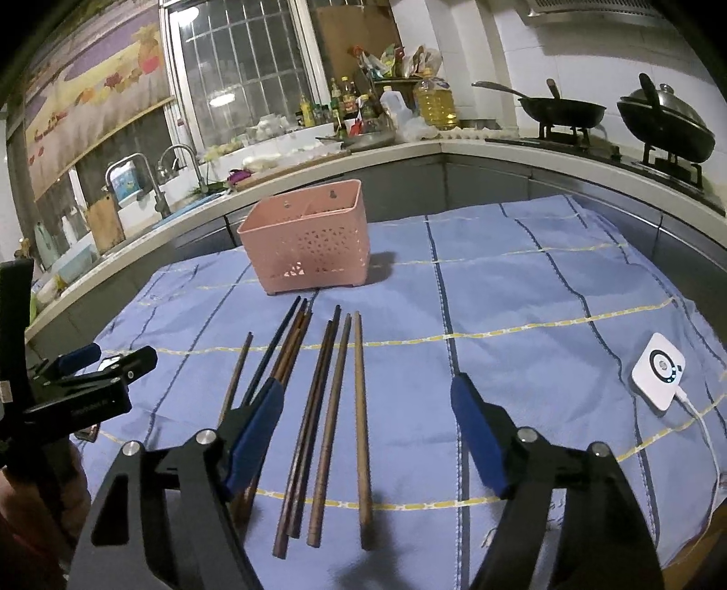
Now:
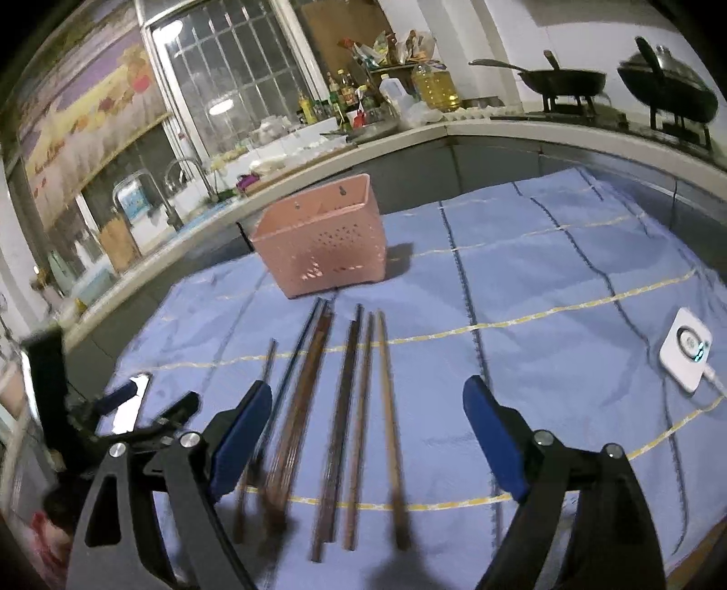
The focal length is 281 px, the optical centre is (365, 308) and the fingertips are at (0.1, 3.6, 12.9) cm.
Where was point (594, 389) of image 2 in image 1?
[563, 402]
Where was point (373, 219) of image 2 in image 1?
[359, 224]
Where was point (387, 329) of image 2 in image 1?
[363, 332]
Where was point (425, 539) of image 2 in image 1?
[390, 540]
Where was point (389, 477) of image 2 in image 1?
[358, 475]
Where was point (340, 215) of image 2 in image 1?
[328, 217]
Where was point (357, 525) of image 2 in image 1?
[323, 522]
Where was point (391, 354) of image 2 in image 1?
[365, 355]
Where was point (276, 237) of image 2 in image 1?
[262, 231]
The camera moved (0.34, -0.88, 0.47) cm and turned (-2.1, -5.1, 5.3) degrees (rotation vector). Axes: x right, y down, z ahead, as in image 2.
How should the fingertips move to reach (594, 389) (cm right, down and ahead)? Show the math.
In image 1: (563, 402)
Lens distortion: too large to triangulate
Estimated depth ≈ 15.7 cm
Right of the camera ≈ 17.8 cm
Down from the camera ≈ 6.3 cm
Offset = (right, down, depth) − fingertips = (17.8, 6.3, 15.7) − (0.1, 3.6, 12.9) = (17.7, 2.7, 2.8) cm
Between the fingers? no
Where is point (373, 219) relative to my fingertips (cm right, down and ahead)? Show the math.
In image 1: (359, 224)
Lens distortion: small
Corrected for the turn = (359, 224) rotated by (2.1, 5.1, -5.3) degrees = (376, 212)
Parallax in y = 212 − 219 = -7 px, too small to triangulate
Estimated depth ≈ 31.8 cm
Right of the camera ≈ 0.9 cm
Down from the camera ≈ -10.4 cm
Offset = (right, down, depth) − fingertips = (0.9, -10.4, 31.8) − (0.1, 3.6, 12.9) = (0.8, -14.0, 18.9) cm
Between the fingers? no
